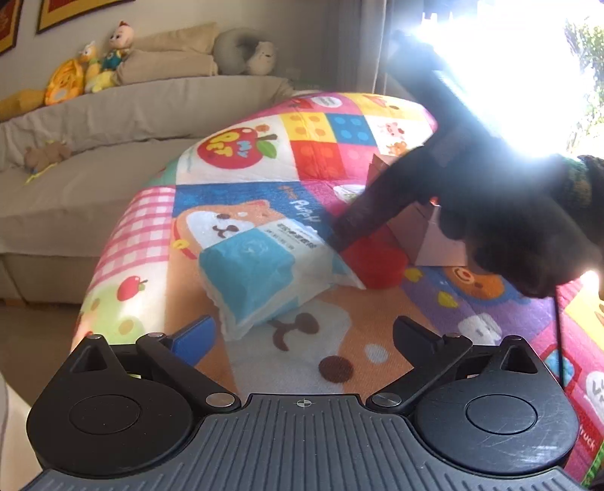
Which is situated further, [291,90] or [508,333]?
[291,90]

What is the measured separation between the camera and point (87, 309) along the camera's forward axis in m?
0.204

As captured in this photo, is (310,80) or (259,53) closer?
(259,53)

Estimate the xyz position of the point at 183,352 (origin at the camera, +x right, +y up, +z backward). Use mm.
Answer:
(-48, -42, -102)

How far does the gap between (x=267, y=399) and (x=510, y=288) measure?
31.2 cm

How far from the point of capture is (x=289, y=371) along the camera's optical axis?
164mm

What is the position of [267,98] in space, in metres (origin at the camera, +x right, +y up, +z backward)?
(-0.152, 0.650, -1.088)

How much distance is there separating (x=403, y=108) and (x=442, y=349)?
2.402ft

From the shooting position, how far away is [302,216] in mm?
349

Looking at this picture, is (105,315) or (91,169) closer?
(105,315)

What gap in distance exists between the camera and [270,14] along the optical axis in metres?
1.038

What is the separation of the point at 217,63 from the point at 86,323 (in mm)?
1236

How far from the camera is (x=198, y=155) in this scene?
434mm

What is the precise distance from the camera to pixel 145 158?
0.800 metres

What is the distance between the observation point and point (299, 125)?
0.521 metres

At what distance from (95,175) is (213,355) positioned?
0.830 metres

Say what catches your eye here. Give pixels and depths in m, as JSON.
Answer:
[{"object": "open pink cardboard box", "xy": [430, 242], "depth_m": 0.264}, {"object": "colourful play mat", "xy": [242, 151], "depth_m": 0.452}, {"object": "grey sofa", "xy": [113, 159], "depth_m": 0.795}]

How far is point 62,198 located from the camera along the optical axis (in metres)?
0.558
